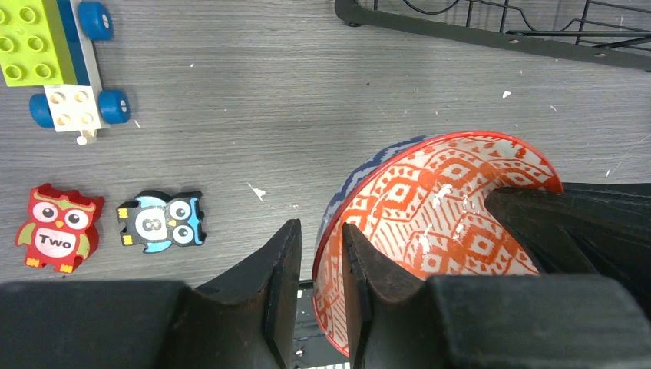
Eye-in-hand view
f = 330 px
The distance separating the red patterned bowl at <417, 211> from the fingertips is 61 mm.
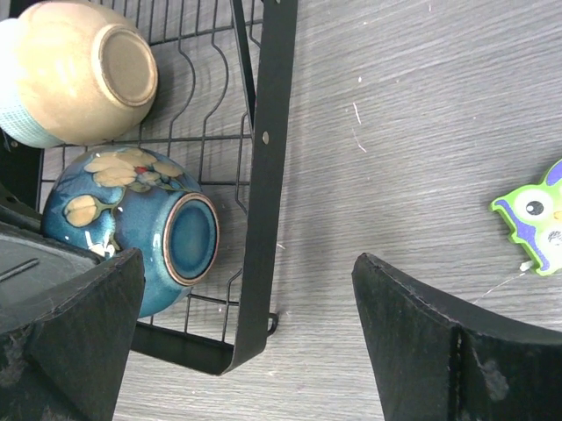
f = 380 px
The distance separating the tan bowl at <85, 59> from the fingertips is 214 mm.
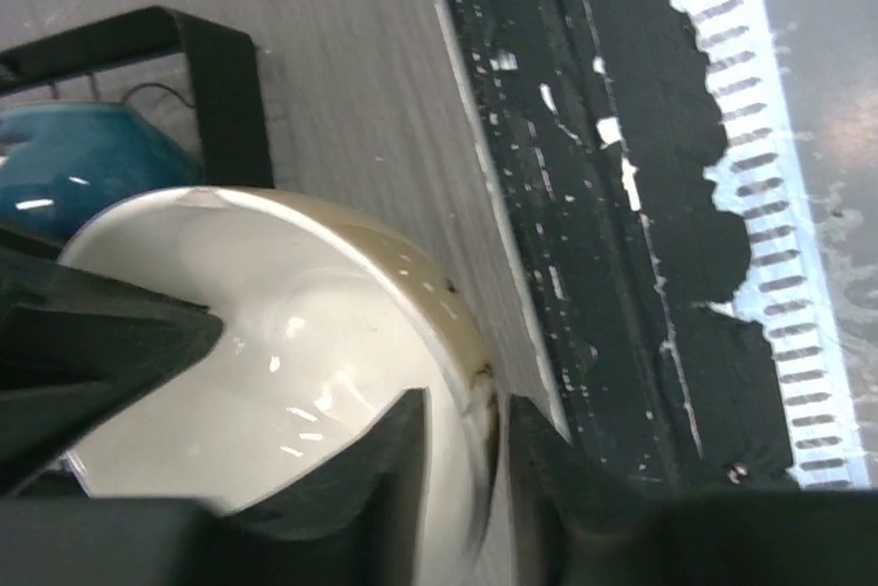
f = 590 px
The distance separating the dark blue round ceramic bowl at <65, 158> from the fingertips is 232 mm.
